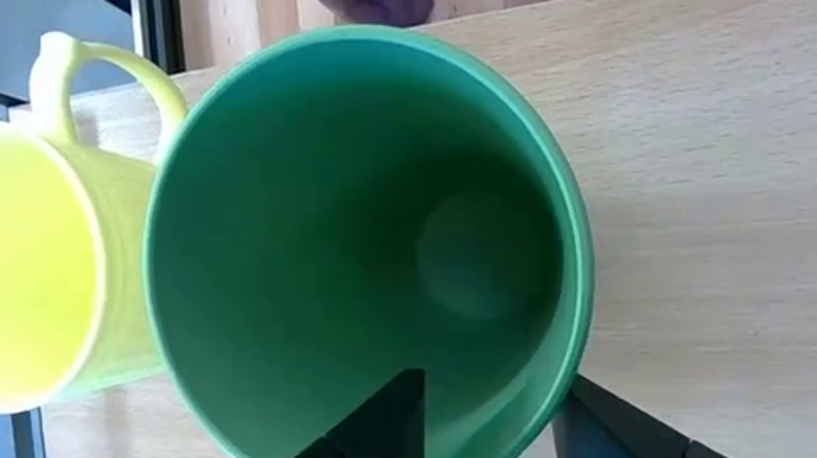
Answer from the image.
Q: The small green cup closer than 40 mm to the fingertips?
[A] No
[B] Yes
A: [A] No
Q: Along the tool's pointing axis, how far past the tip is the handle?
[A] 33 mm
[B] 55 mm
[C] 148 mm
[D] 90 mm
A: [D] 90 mm
Q: Do you know how far the fingertips are from the yellow handled mug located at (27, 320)?
[A] 37 mm
[B] 109 mm
[C] 188 mm
[D] 63 mm
A: [C] 188 mm
Q: For the hand to aim right at the handle, up or down according to its camera?
[A] up
[B] down
A: [A] up
Q: Sideways move to line up with the handle, please.
[A] left 130 mm
[B] right 130 mm
A: [A] left 130 mm
